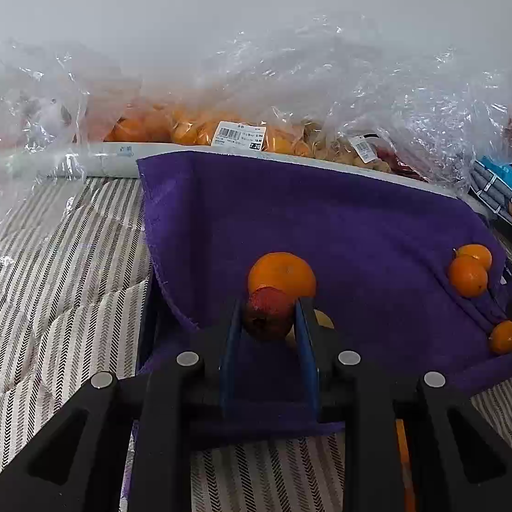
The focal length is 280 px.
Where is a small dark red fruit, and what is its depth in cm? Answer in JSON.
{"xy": [270, 308], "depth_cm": 11.1}
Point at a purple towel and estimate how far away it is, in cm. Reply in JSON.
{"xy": [377, 243], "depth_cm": 23.7}
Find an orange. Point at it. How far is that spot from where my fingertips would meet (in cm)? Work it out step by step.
Where the fingertips would meet: at (266, 304), depth: about 13.1 cm
Orange: at (283, 271), depth: about 15.6 cm
Ahead = object depth - fingertip depth = 15.6 - 13.1 = 2.5 cm
Right of the fingertips: about 0.9 cm
Down from the fingertips: about -1.2 cm
Distance = sqrt(ahead^2 + right^2 + down^2) = sqrt(2.5^2 + 0.9^2 + (-1.2)^2) = 2.9 cm
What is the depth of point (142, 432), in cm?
4.7
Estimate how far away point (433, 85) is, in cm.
29.8
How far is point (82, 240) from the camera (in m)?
0.181
